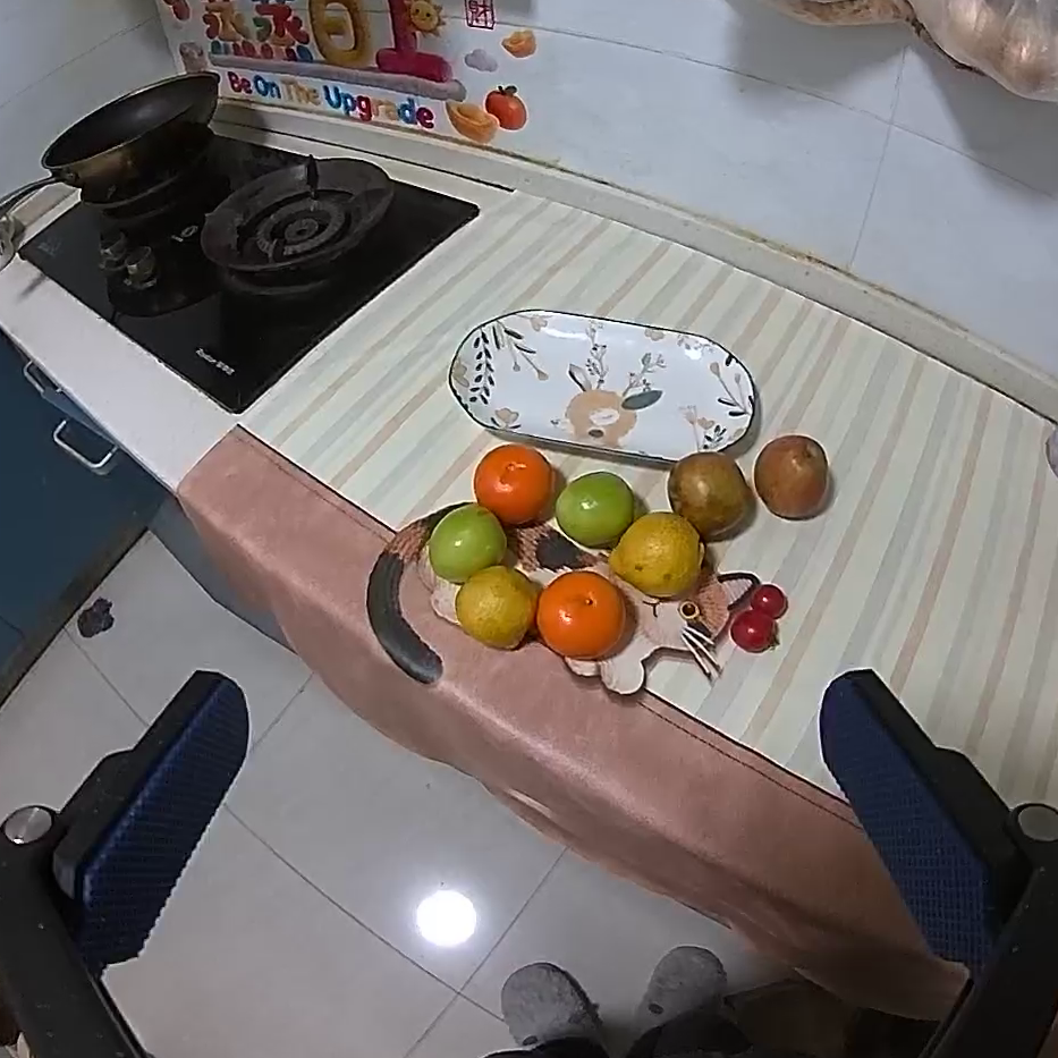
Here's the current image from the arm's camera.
- what depth is the black stove at
Measure in m. Leave out the unit.
= 0.775
- I'd like the real length of the floral oval plate, please. Measure in m. Leave out the unit.
= 0.278
- For the log: distance between the floral oval plate at x=561, y=379 and the black stove at x=127, y=255? Measure in m. Leave out the unit.
= 0.609
